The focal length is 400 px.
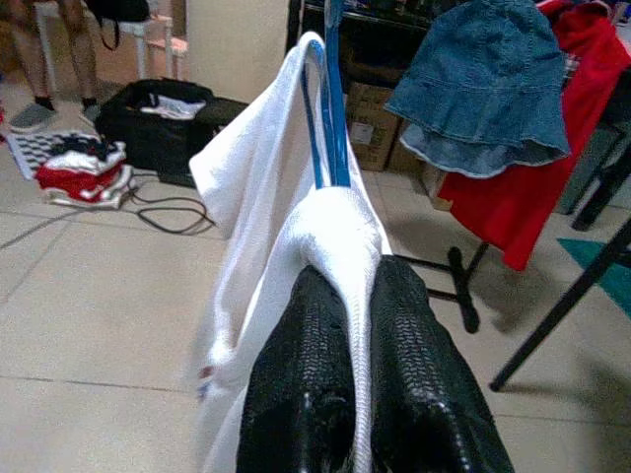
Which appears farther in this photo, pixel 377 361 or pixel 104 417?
pixel 104 417

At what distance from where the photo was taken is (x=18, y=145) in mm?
1586

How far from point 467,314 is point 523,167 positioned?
0.45 meters

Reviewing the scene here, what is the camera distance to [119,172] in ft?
4.61

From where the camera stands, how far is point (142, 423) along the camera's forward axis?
81.2cm

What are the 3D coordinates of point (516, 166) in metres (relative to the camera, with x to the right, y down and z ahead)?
(0.474, -0.162, 0.941)

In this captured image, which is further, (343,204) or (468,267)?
(468,267)

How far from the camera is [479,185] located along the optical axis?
41.11 inches

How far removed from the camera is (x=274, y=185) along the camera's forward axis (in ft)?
0.58

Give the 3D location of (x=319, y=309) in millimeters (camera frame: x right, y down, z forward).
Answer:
(1, 13, 68)

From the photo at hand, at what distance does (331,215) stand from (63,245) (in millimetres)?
1332

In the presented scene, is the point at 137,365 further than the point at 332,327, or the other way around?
the point at 137,365

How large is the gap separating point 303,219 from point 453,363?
0.05 meters

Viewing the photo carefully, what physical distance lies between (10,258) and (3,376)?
15.93 inches

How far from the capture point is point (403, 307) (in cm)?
7.0

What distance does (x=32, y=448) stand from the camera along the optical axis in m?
0.75

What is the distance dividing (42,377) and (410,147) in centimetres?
102.5

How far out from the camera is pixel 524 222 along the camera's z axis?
0.93m

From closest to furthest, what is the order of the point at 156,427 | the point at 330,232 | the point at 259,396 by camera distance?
1. the point at 259,396
2. the point at 330,232
3. the point at 156,427

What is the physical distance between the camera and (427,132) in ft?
3.31

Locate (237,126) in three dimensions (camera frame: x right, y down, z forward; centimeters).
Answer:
(-5.6, -7.5, 27.7)

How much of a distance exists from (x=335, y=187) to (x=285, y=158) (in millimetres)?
75

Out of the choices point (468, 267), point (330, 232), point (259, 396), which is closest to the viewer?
point (259, 396)
